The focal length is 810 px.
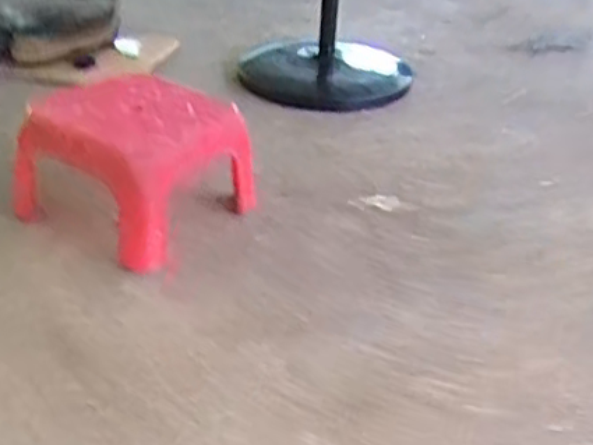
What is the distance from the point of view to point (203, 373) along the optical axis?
3.451 feet

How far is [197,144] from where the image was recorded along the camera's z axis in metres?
1.30

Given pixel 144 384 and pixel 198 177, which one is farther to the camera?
pixel 198 177

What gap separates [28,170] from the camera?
4.340 ft

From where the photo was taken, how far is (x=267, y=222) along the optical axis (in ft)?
4.56

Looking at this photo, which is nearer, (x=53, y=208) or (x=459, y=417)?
(x=459, y=417)

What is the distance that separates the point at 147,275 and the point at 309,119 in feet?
2.35

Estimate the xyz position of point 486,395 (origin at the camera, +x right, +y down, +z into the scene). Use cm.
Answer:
(24.3, 22.1, 102.2)

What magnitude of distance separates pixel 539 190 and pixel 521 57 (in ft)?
2.60

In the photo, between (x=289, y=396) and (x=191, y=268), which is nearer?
(x=289, y=396)

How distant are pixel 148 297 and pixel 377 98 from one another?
3.084 feet

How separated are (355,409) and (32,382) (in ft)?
1.36

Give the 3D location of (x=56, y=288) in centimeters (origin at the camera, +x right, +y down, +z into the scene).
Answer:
(-35.3, 9.7, 118.8)

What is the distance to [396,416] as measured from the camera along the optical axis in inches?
38.98

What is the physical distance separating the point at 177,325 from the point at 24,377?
210 mm

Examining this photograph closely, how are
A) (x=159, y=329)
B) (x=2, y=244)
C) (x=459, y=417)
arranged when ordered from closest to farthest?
1. (x=459, y=417)
2. (x=159, y=329)
3. (x=2, y=244)

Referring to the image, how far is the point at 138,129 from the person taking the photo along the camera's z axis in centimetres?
123.2

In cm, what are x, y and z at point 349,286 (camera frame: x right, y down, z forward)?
(8.3, 10.1, 126.0)

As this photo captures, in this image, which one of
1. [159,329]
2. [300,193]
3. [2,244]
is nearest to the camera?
[159,329]

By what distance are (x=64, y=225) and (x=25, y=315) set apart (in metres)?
0.19

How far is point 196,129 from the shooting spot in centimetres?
129.9

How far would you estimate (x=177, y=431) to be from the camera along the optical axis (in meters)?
0.96

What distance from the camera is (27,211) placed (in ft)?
4.37
